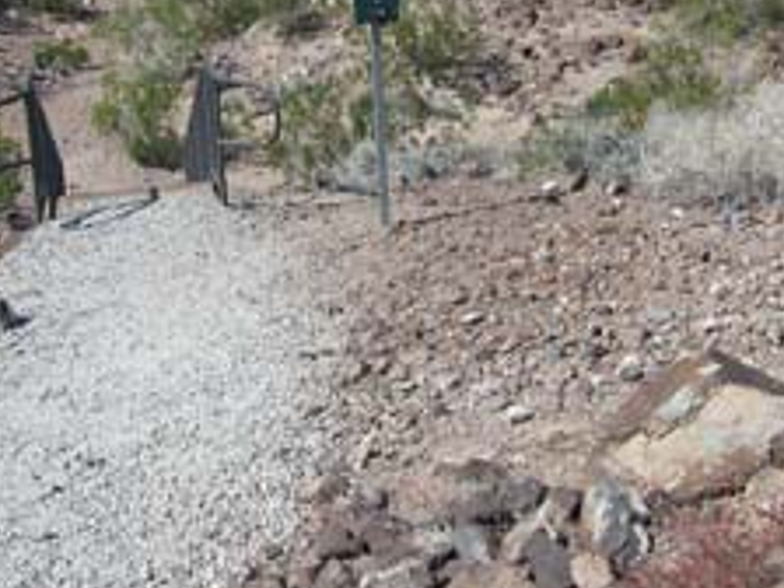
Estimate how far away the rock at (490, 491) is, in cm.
480.9
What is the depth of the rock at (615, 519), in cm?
427.1
